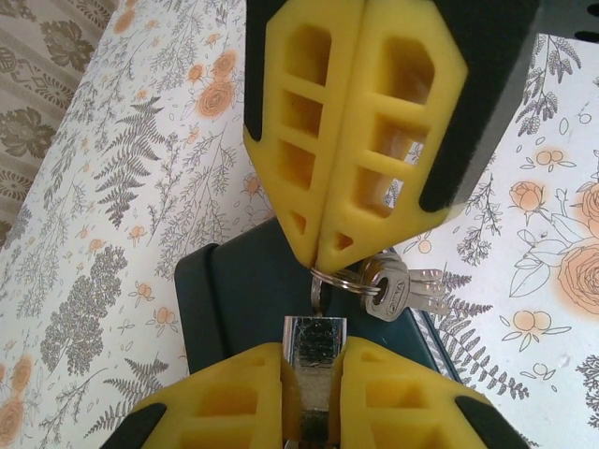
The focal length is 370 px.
Pixel column 95, row 30 is at a depth of 54.3cm.
From where the picture was taken, pixel column 583, row 227 is about 19.7cm away.
Comparing how far pixel column 562, row 273 and pixel column 299, row 70 are from the camera, the nearer is pixel column 299, row 70.
Measured from the camera, pixel column 136, row 398 sits behind pixel column 271, row 51 by 21.5cm.
In the real scene, pixel column 299, row 70 and pixel column 583, row 227 are separated by 19.8cm, point to point.
Looking through the camera, pixel column 131, row 233 is about 35.5cm away.
